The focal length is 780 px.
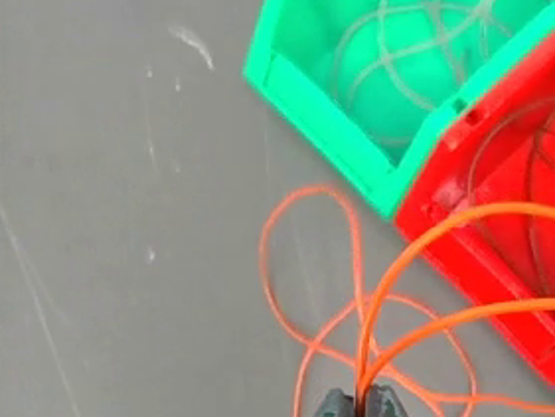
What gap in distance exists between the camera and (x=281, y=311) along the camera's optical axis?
43.4 centimetres

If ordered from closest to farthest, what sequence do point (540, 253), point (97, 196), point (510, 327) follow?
1. point (510, 327)
2. point (540, 253)
3. point (97, 196)

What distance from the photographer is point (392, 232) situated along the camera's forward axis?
0.432 m

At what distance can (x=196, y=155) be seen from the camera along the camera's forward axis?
476 mm

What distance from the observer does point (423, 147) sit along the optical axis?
369 mm

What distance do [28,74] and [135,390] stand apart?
0.706ft

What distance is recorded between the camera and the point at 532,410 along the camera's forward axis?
15.11 inches

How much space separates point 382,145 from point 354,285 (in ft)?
0.270

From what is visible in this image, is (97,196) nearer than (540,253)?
No

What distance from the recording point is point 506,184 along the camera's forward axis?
1.373 ft

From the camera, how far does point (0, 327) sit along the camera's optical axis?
472mm

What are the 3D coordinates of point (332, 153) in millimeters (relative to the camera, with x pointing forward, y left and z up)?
(421, -31, 29)

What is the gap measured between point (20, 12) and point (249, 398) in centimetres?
29.4

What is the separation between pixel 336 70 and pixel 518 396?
0.705 ft

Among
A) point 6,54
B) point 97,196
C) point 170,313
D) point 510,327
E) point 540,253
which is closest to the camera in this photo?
point 510,327

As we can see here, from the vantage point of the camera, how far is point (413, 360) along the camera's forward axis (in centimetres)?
40.7

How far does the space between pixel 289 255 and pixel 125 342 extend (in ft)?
0.348

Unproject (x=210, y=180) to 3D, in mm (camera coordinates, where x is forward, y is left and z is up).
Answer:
(468, 38, 15)

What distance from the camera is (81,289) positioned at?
0.467m

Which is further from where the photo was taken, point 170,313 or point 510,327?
point 170,313

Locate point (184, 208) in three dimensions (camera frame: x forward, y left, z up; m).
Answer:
(0.467, 0.053, -0.001)

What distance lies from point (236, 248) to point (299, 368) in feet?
0.261
